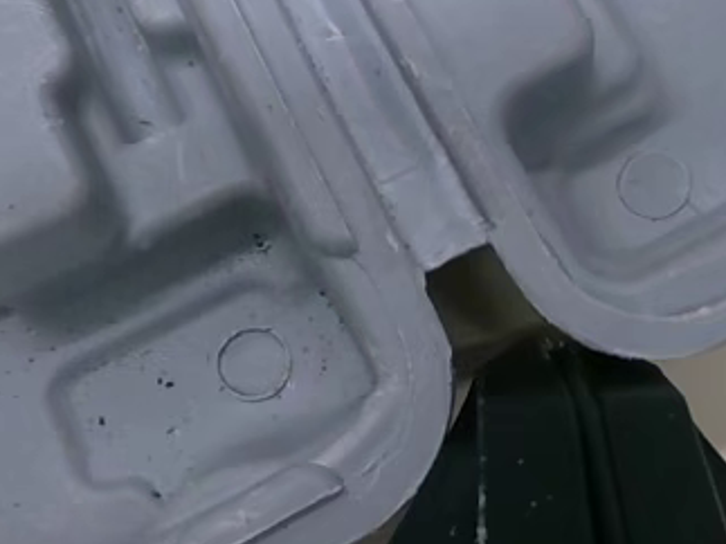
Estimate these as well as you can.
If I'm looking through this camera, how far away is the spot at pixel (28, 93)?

~9.3 centimeters

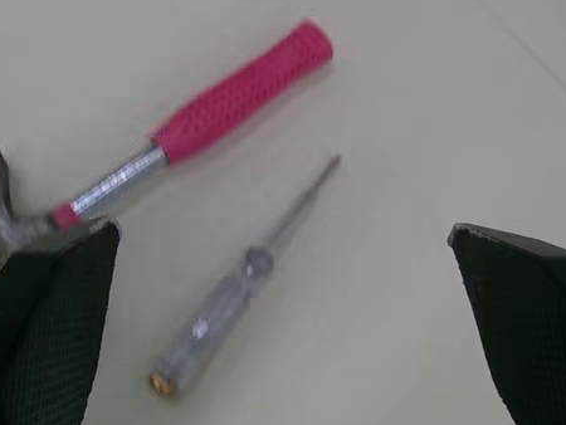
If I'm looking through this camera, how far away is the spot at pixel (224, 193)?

~21.8 centimeters

